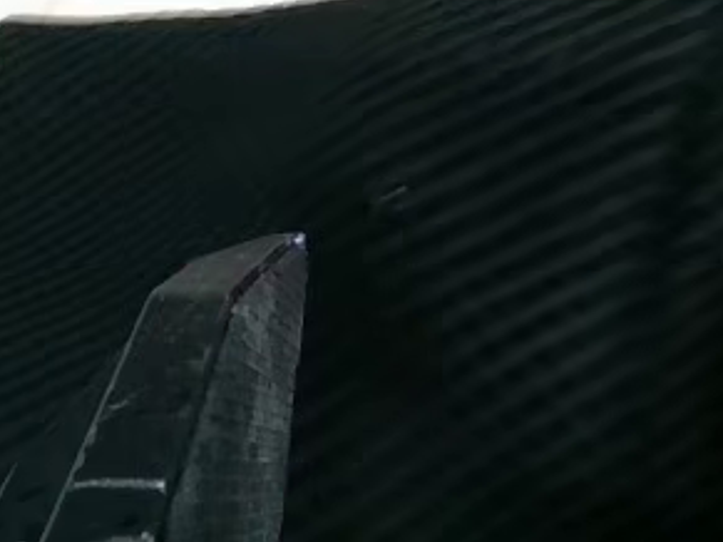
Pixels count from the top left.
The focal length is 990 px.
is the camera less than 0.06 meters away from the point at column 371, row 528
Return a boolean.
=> False
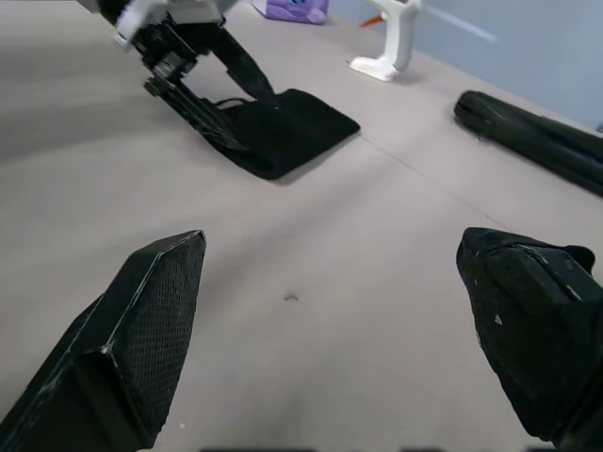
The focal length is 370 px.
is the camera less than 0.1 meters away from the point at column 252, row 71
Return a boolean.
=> False
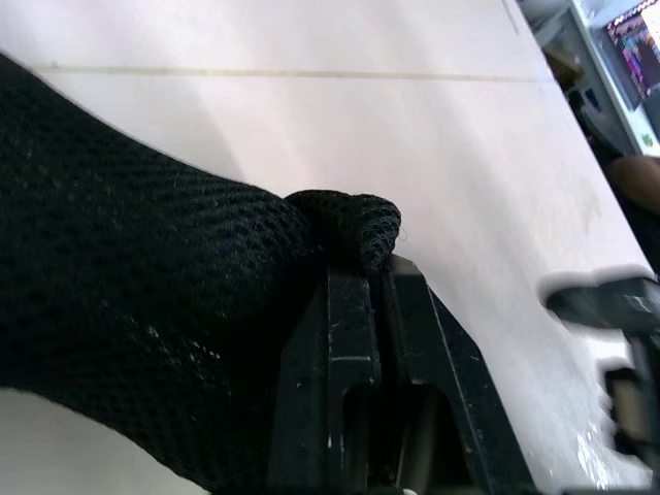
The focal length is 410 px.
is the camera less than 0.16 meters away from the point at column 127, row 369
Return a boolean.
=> True
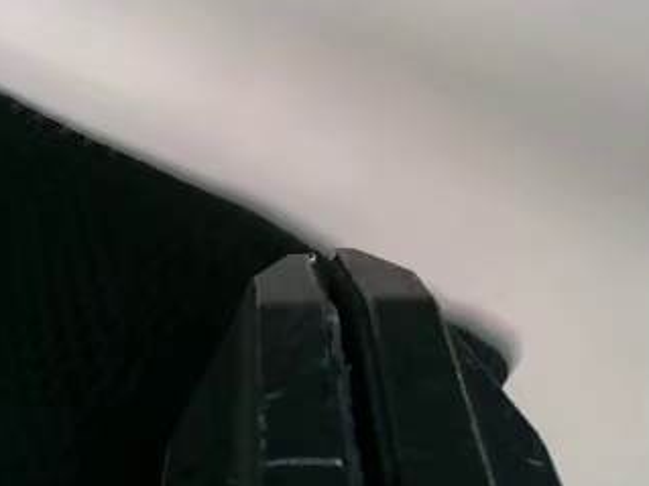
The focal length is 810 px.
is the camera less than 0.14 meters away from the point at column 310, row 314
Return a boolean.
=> True
